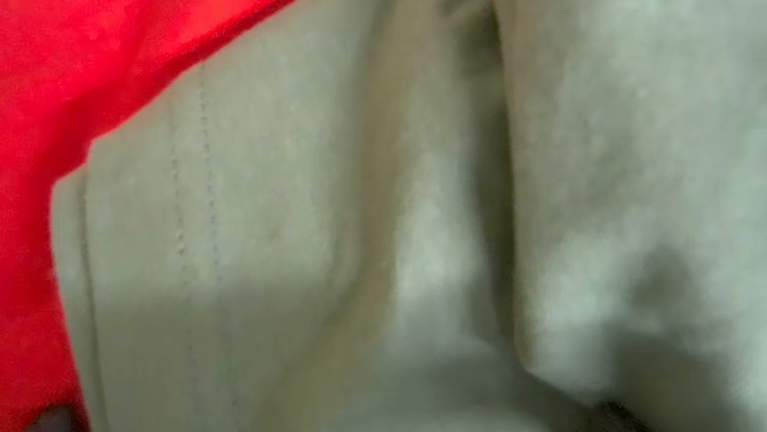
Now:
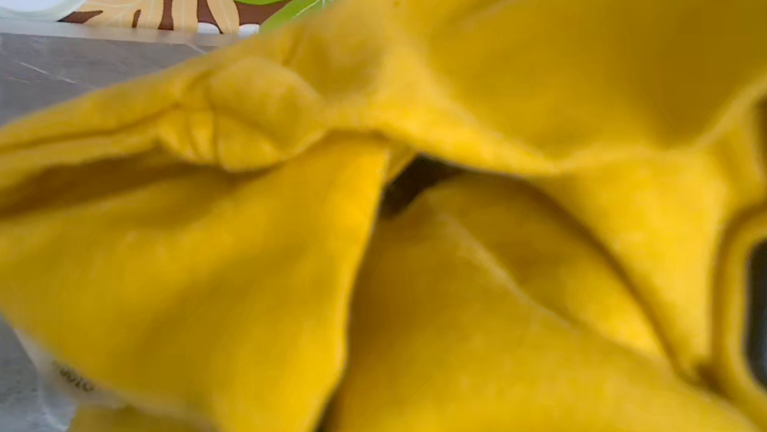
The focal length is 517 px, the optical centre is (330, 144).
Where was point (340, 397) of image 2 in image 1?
moved
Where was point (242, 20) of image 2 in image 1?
out of view
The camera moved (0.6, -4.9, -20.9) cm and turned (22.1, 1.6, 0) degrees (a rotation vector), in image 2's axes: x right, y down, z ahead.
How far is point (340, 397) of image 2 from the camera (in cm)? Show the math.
Same point in image 1: it moved, so can't triangulate
Depth ≈ 6.7 cm
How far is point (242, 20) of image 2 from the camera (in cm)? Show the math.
Same point in image 1: out of view, so can't triangulate
Depth ≈ 56.0 cm
